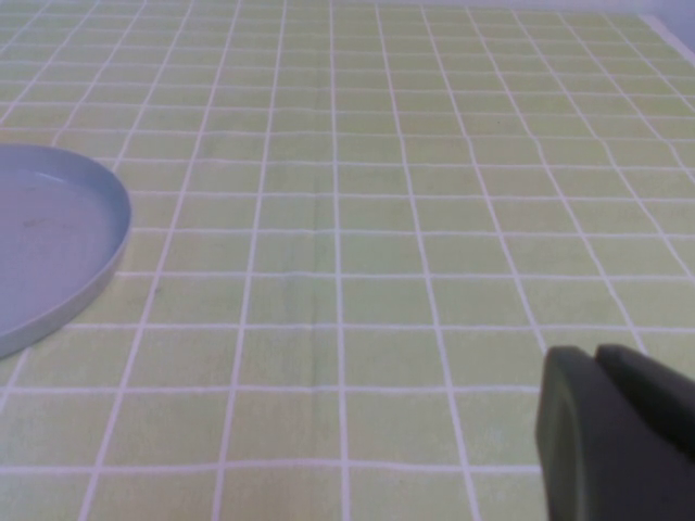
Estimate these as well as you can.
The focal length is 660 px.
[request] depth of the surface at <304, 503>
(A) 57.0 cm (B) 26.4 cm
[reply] B
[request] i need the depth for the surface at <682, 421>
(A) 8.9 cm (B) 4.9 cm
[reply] A
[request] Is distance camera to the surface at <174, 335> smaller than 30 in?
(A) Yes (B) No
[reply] A
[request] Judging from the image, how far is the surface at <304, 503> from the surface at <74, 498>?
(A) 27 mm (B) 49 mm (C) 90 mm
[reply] C
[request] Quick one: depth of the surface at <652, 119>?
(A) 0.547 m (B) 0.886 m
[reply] A
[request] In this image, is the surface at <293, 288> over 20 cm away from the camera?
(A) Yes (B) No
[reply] A
